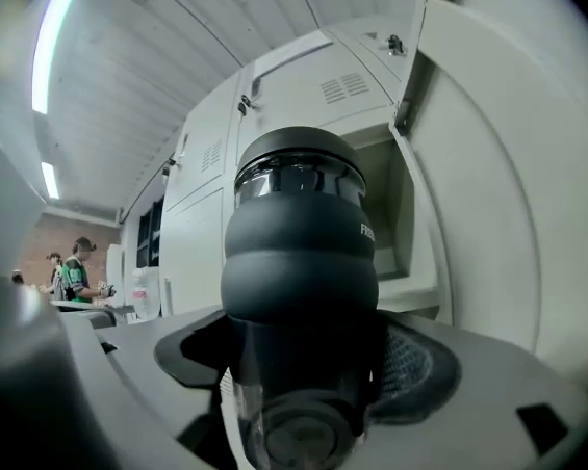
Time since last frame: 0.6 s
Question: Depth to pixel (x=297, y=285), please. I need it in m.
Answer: 0.071 m

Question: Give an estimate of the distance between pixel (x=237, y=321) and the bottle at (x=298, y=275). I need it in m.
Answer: 0.048 m

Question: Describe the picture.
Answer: A gripper holds a dark, ribbed drink container in front of pale metal lockers, with people in the background on the left.

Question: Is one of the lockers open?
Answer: Yes, one is open.

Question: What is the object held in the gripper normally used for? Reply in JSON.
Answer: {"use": "holding drinks"}

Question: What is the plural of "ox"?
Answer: Oxen.

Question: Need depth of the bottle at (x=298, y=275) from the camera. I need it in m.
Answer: 0.072 m

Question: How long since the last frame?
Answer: It has been 0.6 s since the last frame.

